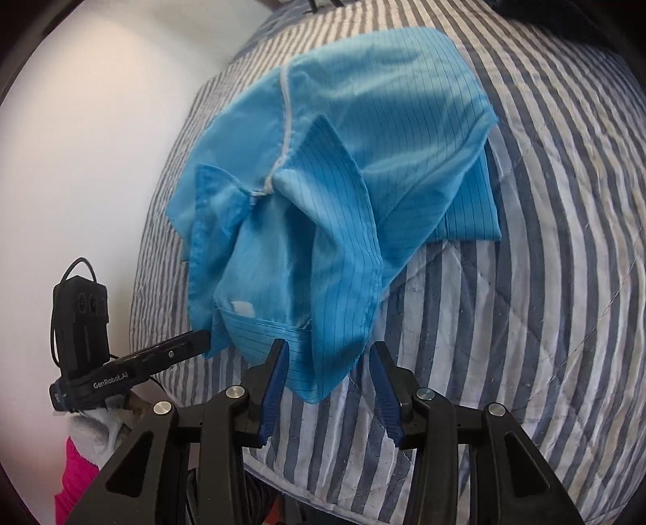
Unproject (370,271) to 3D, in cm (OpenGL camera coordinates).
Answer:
(2.4, 0.3, -12.6)

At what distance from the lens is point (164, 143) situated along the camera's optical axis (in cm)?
47.2

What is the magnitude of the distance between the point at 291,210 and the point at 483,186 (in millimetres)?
124

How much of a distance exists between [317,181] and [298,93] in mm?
111

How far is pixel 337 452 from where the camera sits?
0.529 ft

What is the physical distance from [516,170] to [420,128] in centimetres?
8.6

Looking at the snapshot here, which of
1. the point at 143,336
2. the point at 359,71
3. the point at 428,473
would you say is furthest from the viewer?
the point at 143,336

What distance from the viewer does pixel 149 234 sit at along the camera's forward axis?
1.421 ft

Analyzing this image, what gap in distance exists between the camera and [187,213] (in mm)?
230

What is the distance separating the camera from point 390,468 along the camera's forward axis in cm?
13.8

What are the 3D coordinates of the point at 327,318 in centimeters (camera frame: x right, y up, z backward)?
(0.2, -2.0, -12.4)

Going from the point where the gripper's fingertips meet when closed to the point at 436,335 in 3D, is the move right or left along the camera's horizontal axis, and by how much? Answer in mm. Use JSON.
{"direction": "right", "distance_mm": 71}

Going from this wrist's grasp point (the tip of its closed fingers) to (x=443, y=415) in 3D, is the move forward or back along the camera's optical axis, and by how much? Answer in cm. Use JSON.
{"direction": "back", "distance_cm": 7.0}

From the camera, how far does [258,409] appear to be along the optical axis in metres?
0.07

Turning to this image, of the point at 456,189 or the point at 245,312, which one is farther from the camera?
the point at 245,312

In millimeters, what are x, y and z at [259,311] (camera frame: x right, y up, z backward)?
(-38, -20, -145)

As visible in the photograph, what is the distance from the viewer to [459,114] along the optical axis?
96mm

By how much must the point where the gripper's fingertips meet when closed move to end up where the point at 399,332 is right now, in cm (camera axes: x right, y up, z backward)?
(5.0, 0.0, -2.9)

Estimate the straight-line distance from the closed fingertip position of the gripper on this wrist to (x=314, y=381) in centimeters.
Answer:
2.3

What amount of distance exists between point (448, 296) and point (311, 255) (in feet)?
0.30

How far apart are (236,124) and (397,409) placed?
27.6cm

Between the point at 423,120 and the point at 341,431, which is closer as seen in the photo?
the point at 423,120

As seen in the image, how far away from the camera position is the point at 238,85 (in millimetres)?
383

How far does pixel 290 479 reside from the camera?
176mm

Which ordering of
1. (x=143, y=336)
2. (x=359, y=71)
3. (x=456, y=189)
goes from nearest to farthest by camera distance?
(x=456, y=189) < (x=359, y=71) < (x=143, y=336)

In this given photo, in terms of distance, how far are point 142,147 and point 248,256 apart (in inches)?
21.63
